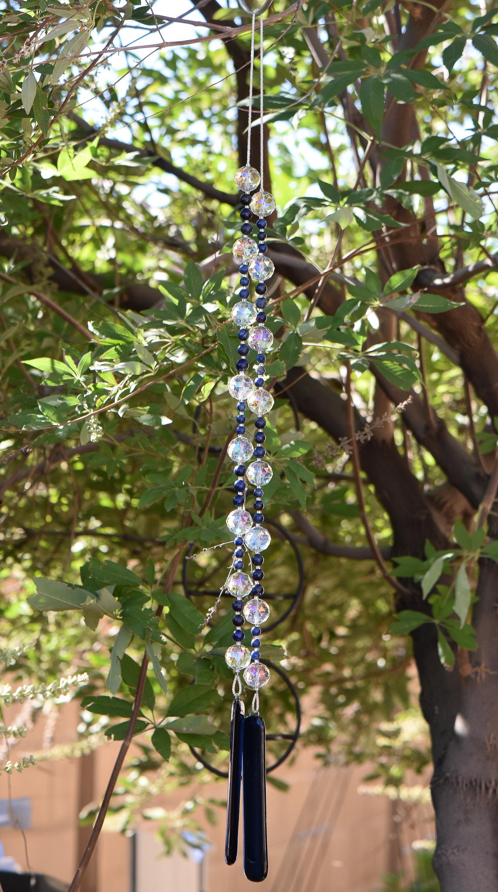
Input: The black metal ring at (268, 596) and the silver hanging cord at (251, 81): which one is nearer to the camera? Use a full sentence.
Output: Comparing the black metal ring at (268, 596) with the silver hanging cord at (251, 81), the nearer to the camera is the silver hanging cord.
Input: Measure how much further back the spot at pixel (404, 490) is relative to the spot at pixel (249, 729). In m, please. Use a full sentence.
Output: The additional distance from the camera to the spot at pixel (404, 490), beyond the spot at pixel (249, 729), is 0.391 m.
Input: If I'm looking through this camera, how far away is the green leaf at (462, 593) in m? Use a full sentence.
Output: The range from the camera to the green leaf at (462, 593) is 0.805 m.
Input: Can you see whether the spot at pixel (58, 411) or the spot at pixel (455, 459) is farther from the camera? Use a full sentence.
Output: Between the spot at pixel (58, 411) and the spot at pixel (455, 459), the more distant from the lens is the spot at pixel (455, 459).
